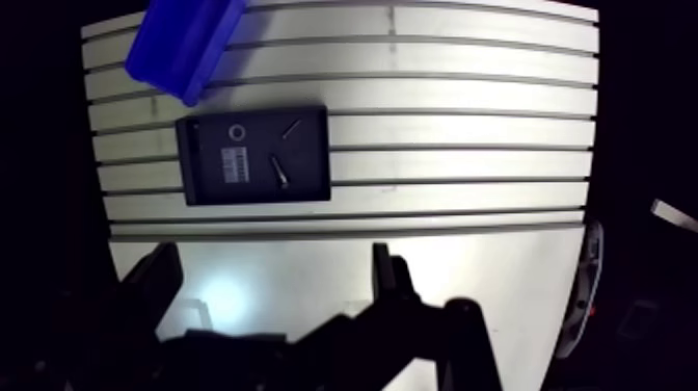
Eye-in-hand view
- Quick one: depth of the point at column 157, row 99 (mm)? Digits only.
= 517
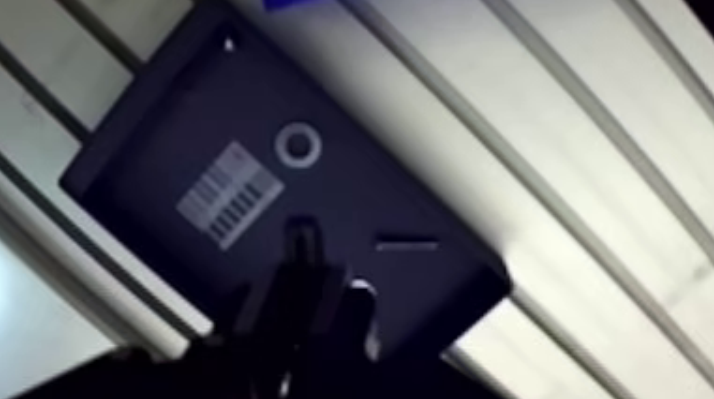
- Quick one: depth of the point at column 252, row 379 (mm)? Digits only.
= 136
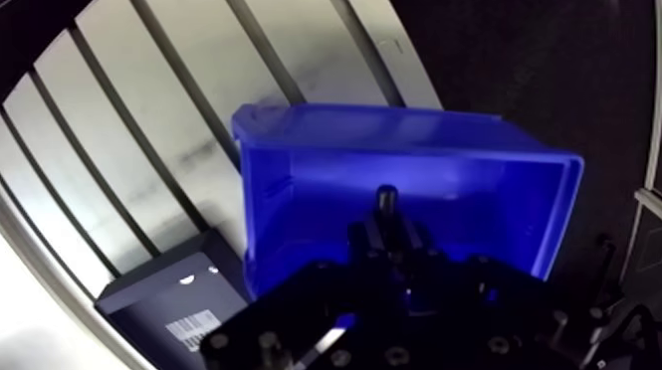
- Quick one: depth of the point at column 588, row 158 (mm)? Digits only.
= 1242
